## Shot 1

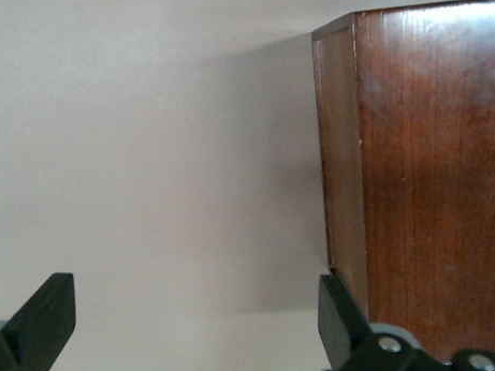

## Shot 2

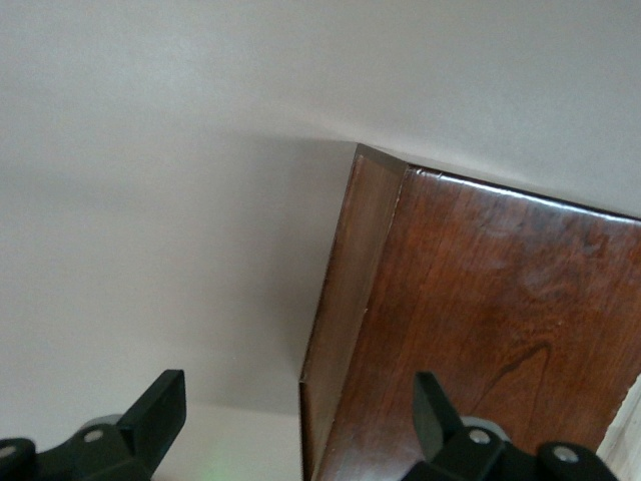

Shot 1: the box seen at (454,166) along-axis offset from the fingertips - 8.3 inches
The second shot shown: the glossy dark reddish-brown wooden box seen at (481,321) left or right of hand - right
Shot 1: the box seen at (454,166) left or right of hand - right
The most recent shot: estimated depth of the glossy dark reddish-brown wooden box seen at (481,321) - 12.2 inches
